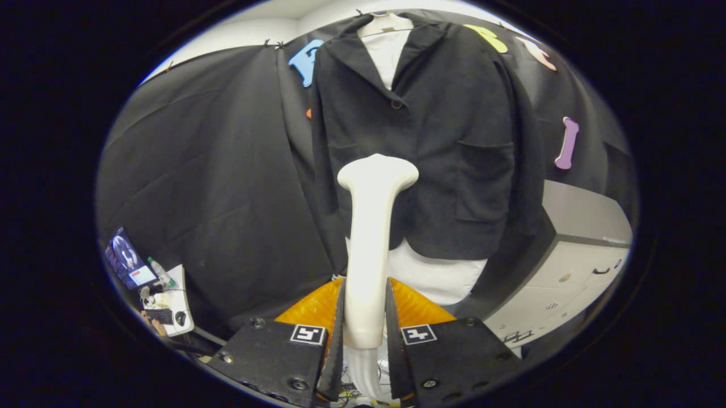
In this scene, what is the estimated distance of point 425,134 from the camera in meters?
0.272

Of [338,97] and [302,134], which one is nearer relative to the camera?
[338,97]

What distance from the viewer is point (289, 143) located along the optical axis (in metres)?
0.973

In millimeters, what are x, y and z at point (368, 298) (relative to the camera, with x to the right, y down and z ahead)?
(0, 71, 109)

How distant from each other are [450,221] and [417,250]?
0.095 metres

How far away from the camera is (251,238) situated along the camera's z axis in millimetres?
854

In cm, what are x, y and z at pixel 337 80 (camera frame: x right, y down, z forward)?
(-6.5, -30.3, 29.0)

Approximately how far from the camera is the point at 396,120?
278mm

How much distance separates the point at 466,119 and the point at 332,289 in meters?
0.312

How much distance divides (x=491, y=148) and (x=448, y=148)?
7.4cm

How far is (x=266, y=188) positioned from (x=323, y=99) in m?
0.731

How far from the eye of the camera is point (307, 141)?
93.4 centimetres

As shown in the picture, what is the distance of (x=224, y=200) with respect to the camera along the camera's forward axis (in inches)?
26.95

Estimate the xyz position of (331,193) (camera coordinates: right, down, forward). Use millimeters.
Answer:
(-98, -39, 481)

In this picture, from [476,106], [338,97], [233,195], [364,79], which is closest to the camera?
[476,106]

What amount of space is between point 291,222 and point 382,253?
1.088 metres

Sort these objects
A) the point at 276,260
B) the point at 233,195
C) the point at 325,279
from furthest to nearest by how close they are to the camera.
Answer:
the point at 325,279, the point at 276,260, the point at 233,195

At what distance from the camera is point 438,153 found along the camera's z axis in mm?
274

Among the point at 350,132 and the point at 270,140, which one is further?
the point at 270,140

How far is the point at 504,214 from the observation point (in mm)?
251

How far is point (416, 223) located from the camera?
1.101 ft

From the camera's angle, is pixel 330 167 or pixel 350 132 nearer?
pixel 350 132

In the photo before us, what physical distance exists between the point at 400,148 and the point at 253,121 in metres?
0.855
